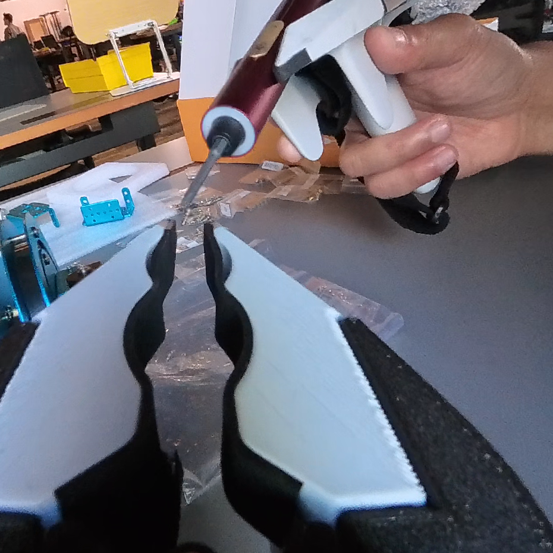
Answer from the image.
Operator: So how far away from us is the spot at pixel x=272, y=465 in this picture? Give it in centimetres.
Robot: The spot at pixel x=272, y=465 sits about 6.9 cm away.
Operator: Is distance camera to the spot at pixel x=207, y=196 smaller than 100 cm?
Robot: Yes
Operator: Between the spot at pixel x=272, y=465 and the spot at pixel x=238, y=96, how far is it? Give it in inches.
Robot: Somewhere around 5.1 in.
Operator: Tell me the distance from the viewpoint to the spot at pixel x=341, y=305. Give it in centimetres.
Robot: 30.6 cm from the camera.
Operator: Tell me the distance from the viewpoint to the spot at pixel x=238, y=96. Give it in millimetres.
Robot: Estimated at 162 mm.
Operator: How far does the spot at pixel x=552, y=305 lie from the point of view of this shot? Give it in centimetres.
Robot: Looks like 30.0 cm.
